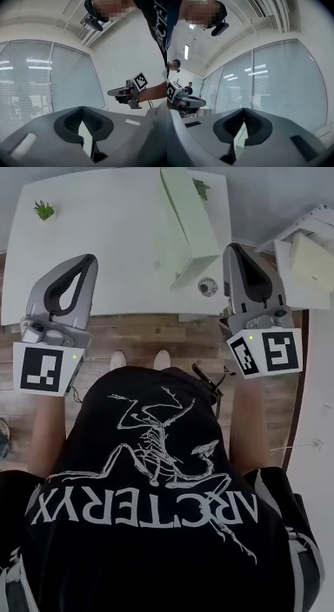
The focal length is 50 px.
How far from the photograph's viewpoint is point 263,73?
30.43 inches

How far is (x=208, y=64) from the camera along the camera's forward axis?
2.94 m

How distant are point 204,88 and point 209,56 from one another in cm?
201.3

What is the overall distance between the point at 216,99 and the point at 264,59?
1.53 metres

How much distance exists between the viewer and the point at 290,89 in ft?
1.74

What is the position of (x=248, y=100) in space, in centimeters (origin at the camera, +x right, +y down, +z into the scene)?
(-3.5, 26.3, 73.2)

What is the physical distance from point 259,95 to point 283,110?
35.8 centimetres

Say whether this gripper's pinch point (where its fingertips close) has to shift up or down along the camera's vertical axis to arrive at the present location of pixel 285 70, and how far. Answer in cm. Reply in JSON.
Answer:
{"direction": "up", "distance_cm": 23.5}

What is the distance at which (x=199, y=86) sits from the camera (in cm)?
258.9

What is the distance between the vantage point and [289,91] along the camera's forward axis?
20.58 inches

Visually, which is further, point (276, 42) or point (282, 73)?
point (276, 42)

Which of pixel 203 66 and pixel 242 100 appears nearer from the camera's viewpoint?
pixel 242 100

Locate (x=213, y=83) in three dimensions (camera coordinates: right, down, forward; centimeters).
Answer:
(-138.2, -0.4, 154.8)

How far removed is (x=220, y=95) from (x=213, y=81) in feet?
3.05

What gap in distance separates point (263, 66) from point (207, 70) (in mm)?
4273

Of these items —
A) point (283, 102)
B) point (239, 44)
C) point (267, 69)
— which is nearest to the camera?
point (283, 102)

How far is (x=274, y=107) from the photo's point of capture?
1.793 feet

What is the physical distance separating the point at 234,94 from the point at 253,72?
1.773 feet

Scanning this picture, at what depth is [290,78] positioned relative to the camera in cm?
56.2

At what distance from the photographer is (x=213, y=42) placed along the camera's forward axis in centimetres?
153.7

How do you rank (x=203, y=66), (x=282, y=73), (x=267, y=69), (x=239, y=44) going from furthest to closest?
(x=203, y=66) > (x=239, y=44) > (x=267, y=69) > (x=282, y=73)

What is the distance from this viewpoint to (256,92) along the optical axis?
724 millimetres

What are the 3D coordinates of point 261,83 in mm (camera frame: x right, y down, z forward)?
(168, 7, 730)

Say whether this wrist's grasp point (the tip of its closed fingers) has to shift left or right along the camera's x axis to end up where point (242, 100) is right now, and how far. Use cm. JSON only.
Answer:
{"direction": "left", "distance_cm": 10.8}

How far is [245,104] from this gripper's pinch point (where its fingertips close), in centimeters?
68.9

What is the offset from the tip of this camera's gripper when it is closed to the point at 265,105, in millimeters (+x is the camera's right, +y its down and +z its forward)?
(220, 229, 502)

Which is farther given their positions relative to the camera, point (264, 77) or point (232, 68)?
point (232, 68)
